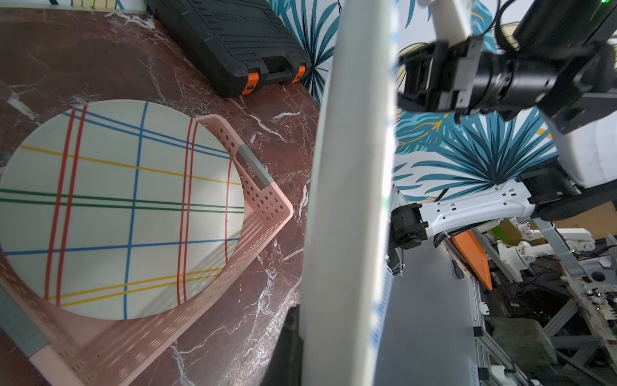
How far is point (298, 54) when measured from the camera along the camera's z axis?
67.1cm

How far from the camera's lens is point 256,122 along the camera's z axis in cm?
53.8

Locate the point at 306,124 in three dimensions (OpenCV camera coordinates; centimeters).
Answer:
(-0.3, -19.7, 67.0)

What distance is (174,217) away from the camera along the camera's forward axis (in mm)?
300

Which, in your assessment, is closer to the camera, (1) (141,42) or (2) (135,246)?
(2) (135,246)

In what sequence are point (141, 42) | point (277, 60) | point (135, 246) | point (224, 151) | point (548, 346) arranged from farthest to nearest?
point (548, 346)
point (277, 60)
point (141, 42)
point (224, 151)
point (135, 246)

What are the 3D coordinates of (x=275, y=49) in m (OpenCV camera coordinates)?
(-0.090, -0.371, 0.599)

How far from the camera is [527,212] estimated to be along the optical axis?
423mm

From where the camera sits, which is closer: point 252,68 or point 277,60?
point 252,68

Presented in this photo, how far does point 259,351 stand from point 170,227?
216 mm

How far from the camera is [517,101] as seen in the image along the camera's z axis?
9.64 inches

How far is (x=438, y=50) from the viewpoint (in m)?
0.225

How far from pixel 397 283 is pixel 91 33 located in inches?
32.70

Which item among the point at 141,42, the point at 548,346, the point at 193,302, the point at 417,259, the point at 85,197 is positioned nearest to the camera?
the point at 85,197

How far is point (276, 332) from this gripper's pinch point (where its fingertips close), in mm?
311

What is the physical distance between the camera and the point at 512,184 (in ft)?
1.463

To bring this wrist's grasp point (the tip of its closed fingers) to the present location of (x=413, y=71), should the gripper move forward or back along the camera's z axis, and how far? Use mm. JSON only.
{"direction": "forward", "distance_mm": 151}

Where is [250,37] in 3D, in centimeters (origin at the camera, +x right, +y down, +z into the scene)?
(-14.6, -36.8, 54.7)

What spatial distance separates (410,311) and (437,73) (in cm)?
55.1

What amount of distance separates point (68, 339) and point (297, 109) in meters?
0.636

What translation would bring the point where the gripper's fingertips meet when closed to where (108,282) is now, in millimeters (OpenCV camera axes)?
(-221, 43, 144)

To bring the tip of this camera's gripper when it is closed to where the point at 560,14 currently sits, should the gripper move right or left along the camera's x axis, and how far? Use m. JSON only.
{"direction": "right", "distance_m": 0.226}

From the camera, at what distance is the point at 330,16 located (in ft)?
2.204

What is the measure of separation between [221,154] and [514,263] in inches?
58.77

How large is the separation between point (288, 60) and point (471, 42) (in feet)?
1.698

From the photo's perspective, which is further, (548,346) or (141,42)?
(548,346)

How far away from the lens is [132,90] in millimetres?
385
